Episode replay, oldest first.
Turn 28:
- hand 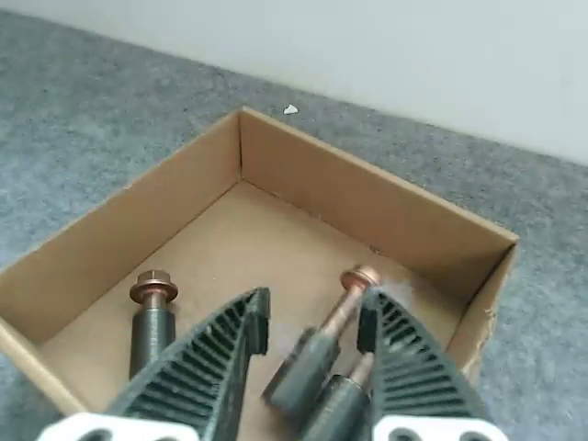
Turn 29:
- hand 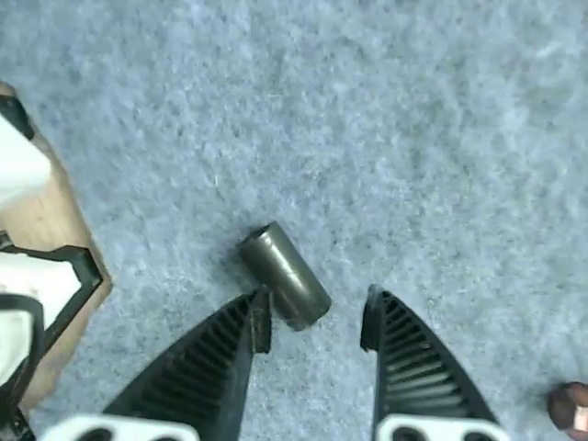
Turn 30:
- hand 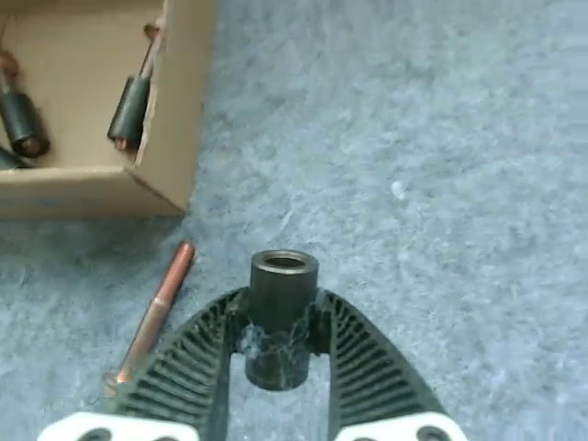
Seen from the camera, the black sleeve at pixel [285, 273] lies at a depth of four inches.
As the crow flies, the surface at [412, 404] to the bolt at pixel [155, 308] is six inches.
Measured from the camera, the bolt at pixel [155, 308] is eight inches away.
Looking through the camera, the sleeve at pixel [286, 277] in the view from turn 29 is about five inches away.
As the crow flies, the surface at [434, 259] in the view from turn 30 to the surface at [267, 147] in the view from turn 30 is four inches.
